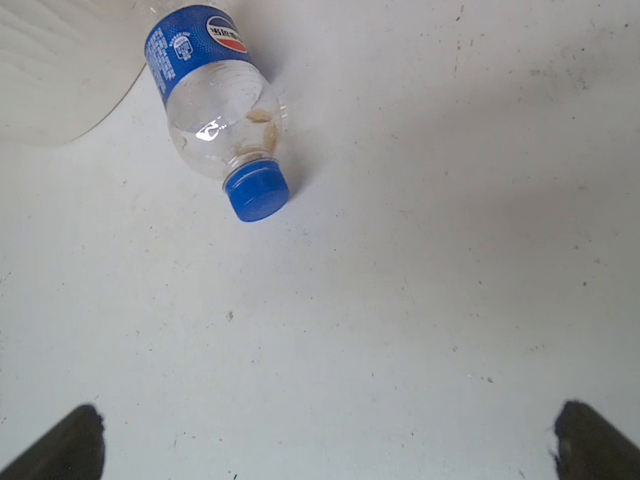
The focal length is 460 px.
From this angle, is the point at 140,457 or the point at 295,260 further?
the point at 140,457

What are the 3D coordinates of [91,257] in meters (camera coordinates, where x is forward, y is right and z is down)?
(0.332, -0.162, 0.010)

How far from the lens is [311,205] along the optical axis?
0.25 meters

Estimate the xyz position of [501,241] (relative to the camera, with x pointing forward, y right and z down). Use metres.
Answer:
(0.207, 0.082, -0.001)

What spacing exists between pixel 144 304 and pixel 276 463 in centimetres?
12.6

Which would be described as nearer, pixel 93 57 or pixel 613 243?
pixel 613 243

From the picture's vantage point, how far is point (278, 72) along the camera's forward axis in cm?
27.6

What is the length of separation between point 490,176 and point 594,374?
3.37 inches

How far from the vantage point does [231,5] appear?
0.30 m

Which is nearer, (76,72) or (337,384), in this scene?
(337,384)

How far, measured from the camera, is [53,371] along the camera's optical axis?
333 mm

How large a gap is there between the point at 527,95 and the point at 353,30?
10.5 centimetres

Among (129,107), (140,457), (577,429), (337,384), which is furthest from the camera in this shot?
(129,107)

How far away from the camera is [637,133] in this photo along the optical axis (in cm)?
18.7

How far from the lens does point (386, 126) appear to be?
0.24 m

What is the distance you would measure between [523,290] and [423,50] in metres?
0.12

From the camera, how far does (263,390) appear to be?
10.01 inches

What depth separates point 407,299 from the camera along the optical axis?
22.4 cm

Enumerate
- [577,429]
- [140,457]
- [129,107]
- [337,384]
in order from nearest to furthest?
[577,429], [337,384], [140,457], [129,107]

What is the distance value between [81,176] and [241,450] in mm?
228

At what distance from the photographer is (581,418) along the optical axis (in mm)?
93

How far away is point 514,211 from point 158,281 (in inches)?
8.49

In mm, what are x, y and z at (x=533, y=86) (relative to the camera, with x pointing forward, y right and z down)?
(207, 102, -68)
